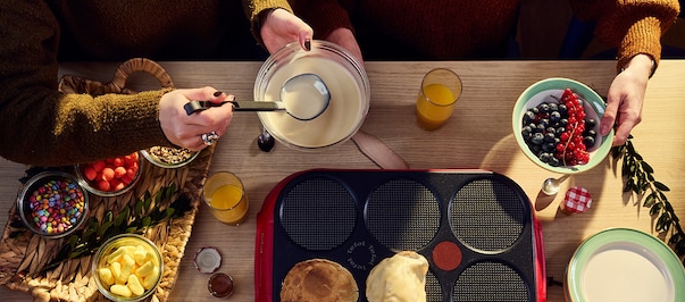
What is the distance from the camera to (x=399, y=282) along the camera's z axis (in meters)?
1.20

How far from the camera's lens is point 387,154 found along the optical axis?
1.48 meters

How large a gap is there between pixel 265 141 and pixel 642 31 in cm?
97

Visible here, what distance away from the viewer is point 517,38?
8.70 feet

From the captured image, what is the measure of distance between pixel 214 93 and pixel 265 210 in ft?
0.96

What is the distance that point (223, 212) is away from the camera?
136cm

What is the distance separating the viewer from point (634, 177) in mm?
1486

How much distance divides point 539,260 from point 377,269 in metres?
0.37

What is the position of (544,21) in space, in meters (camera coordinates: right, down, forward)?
(0.89, -0.57, 2.68)

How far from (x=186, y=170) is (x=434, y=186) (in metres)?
0.59

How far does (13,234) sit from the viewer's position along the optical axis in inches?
52.8

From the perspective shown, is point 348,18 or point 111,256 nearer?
point 111,256

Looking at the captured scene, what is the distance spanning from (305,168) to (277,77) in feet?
0.76

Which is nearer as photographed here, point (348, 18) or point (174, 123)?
point (174, 123)

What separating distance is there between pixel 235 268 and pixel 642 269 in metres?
0.95

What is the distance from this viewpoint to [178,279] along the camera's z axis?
4.61ft

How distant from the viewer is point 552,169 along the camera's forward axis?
1.33 metres

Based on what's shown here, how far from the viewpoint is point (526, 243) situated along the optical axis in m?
1.33

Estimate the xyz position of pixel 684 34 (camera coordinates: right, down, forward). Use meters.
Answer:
(1.14, -0.39, 2.05)

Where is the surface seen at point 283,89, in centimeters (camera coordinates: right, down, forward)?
(-14, -14, 138)

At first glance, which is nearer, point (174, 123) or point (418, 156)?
point (174, 123)
